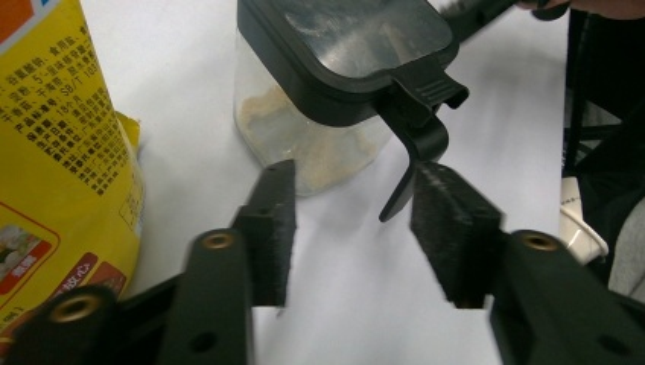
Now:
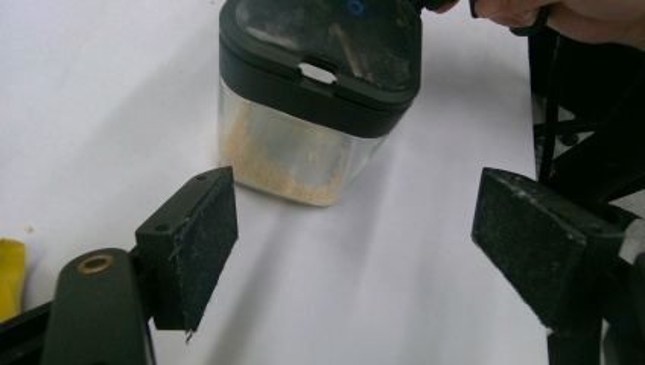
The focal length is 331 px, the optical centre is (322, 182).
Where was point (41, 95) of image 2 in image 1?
[145, 27]
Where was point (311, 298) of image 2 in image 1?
[351, 202]
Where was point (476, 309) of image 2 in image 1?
hidden
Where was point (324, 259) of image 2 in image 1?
[364, 175]
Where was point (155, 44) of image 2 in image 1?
out of view
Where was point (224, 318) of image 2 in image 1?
hidden
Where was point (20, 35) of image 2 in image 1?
out of view
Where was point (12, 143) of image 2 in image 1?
[125, 60]
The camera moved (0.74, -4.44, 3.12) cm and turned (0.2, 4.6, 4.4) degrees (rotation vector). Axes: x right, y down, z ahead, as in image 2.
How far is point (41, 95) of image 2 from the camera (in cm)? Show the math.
Same point in image 1: (145, 27)
Lens distortion: small
With the camera's turn undone = (145, 27) rotated by (-0.2, -4.6, -4.4) degrees = (97, 36)
Shift in y = 36 − 95 = -59 px
Pixels from centre = 36 − 182 = -146 px
Depth = (focal length × move down − pixels from centre × move ahead) / shift = (331 × (-4.44) − (-146) × 3.12) / (-59) = (-1469.64 − (-455.52)) / (-59) = -1014.12 / (-59) = 17.2 cm
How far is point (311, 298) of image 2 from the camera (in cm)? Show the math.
Same point in image 1: (351, 202)
Lens distortion: small
With the camera's turn undone = (351, 202) rotated by (-0.2, -4.6, -4.4) degrees = (326, 202)
Shift in y = 202 − 298 = -96 px
Pixels from centre = 202 − 182 = 20 px
Depth = (focal length × move down − pixels from centre × move ahead) / shift = (331 × (-4.44) − 20 × 3.12) / (-96) = (-1469.64 − 62.4) / (-96) = -1532.04 / (-96) = 16.0 cm
